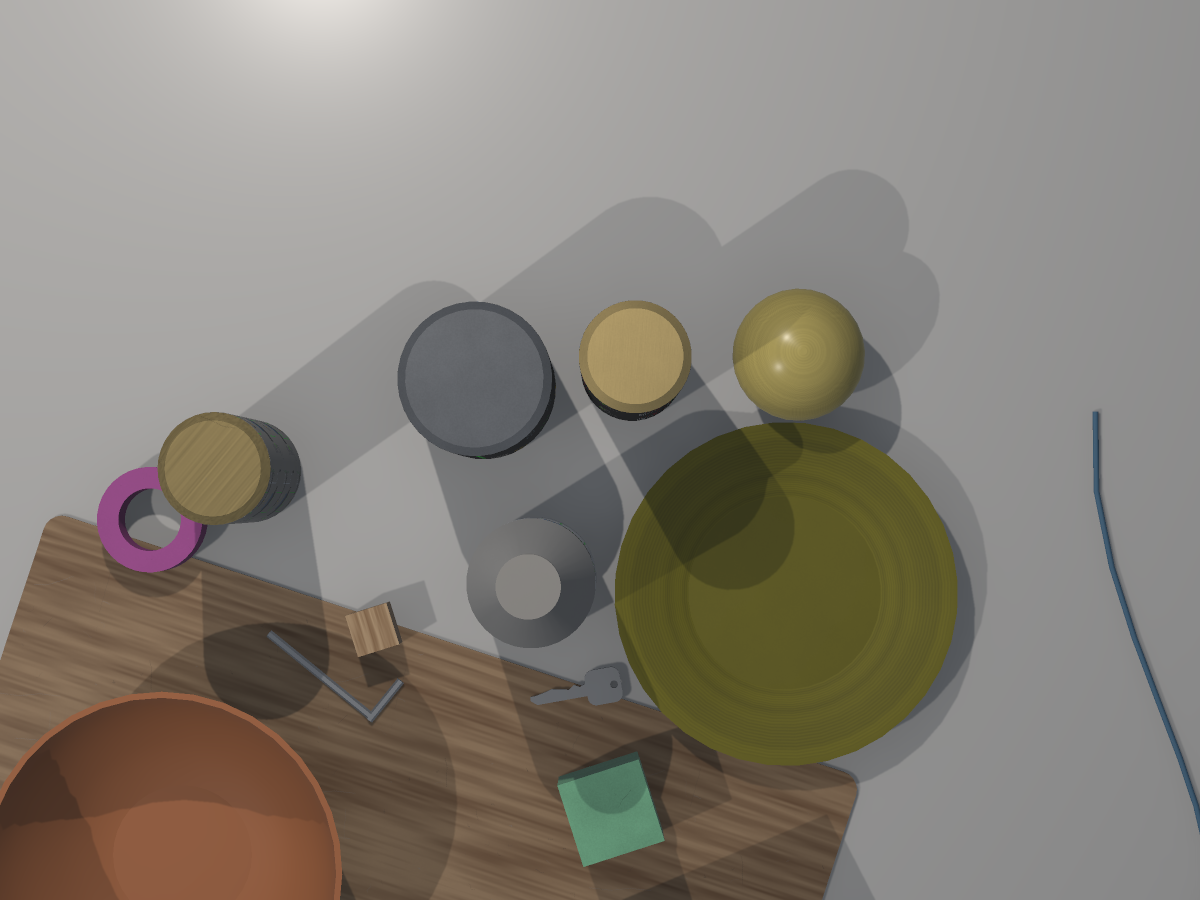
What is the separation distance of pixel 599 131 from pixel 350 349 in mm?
172

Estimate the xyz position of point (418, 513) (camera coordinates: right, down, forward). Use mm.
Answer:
(-94, 33, 1367)

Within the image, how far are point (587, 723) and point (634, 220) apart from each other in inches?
10.29

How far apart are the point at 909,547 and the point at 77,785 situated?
1.447 ft

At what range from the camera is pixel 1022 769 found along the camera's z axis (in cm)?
136.5

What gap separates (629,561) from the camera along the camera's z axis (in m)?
1.348

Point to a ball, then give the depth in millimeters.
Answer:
[798,354], 1302 millimeters

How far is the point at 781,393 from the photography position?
1310 mm

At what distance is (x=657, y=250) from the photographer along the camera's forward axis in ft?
4.493

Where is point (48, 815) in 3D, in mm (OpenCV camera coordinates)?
(-279, 185, 1336)

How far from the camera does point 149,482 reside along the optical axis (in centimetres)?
134.6

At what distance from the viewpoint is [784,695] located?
53.45 inches

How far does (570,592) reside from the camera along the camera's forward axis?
1238mm

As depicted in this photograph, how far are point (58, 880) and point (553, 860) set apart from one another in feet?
0.827

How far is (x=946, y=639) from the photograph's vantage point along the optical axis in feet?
4.418
